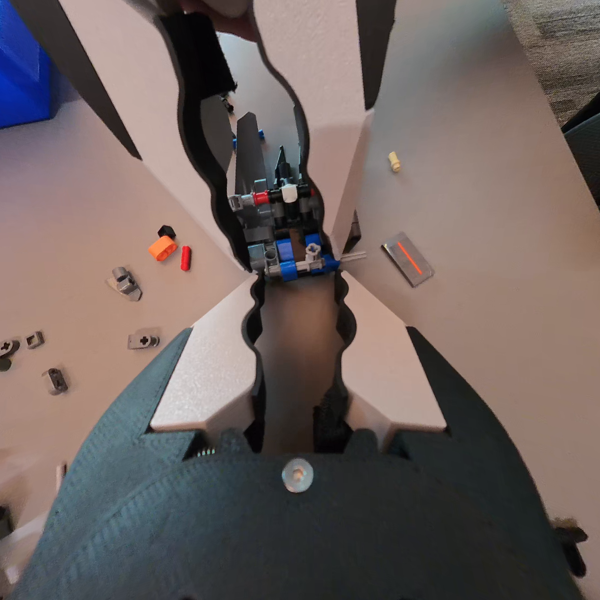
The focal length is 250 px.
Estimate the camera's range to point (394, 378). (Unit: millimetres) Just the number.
73

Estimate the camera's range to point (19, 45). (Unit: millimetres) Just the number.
152

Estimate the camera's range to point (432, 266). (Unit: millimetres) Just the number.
153

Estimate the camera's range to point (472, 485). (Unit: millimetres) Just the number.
51

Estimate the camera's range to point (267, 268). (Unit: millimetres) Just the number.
133

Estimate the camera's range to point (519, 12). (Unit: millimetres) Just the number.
1174

